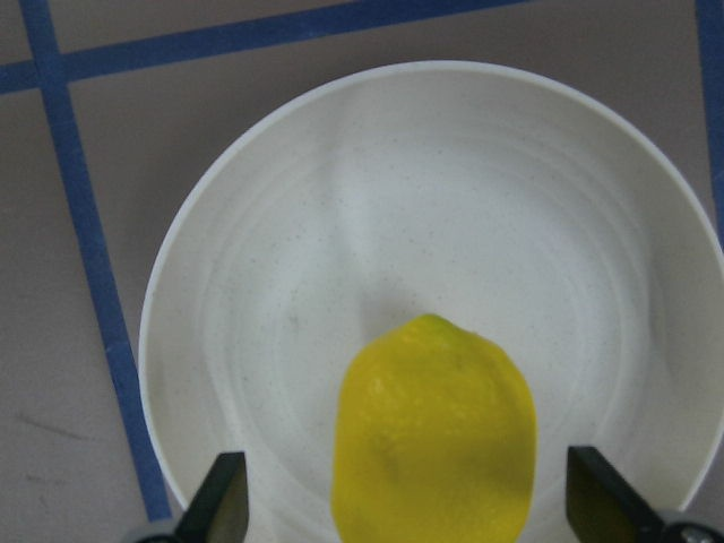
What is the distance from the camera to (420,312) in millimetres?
195

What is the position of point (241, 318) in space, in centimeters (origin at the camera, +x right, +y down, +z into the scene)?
(-4.5, 1.7, 19.2)

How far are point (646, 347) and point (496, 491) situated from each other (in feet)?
0.297

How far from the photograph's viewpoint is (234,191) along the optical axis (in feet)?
0.570

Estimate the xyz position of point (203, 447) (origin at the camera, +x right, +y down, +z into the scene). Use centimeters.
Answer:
(-5.8, 6.3, 18.9)

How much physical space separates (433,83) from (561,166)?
54 millimetres

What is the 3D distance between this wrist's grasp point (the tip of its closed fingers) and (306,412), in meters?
0.052

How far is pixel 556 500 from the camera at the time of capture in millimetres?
203

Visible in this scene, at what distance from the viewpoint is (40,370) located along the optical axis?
0.201 meters

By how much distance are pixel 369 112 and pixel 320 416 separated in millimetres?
112

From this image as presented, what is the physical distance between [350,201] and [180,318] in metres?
0.072

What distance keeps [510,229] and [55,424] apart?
0.189 m

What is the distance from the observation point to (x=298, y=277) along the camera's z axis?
192 millimetres

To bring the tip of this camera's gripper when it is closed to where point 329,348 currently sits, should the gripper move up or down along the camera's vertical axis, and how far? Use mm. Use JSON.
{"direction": "up", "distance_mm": 29}

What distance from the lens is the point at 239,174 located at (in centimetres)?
17.0

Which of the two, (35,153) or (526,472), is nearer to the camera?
(526,472)

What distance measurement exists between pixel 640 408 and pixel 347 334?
112 mm

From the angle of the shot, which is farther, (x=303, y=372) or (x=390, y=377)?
(x=303, y=372)

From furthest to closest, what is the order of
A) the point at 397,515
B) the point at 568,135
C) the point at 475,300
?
1. the point at 475,300
2. the point at 568,135
3. the point at 397,515

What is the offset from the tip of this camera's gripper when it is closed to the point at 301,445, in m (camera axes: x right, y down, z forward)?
(-0.036, 0.009, 0.041)

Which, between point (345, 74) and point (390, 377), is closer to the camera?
point (390, 377)

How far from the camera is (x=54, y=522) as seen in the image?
0.690ft

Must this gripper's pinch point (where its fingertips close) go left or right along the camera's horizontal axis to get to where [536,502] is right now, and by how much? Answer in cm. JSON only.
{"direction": "right", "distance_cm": 5.5}

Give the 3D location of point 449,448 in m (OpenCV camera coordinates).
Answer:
(0.023, 0.047, 0.140)

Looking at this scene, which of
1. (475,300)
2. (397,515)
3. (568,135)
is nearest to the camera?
(397,515)

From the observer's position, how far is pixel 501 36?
0.606 ft

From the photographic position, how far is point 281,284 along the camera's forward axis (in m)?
0.192
